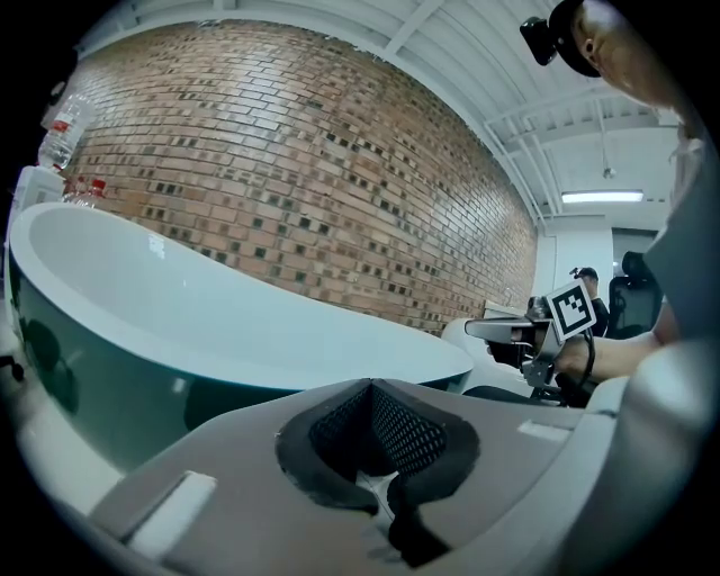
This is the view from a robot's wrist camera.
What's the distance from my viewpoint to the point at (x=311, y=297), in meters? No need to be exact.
approx. 0.76 m
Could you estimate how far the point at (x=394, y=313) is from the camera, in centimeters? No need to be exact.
approx. 97 cm
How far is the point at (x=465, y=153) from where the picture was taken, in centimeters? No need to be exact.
approx. 112 cm
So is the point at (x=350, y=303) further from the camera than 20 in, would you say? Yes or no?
yes
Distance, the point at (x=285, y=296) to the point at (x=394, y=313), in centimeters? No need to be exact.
approx. 60 cm
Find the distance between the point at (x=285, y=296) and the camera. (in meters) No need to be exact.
approx. 0.66 m
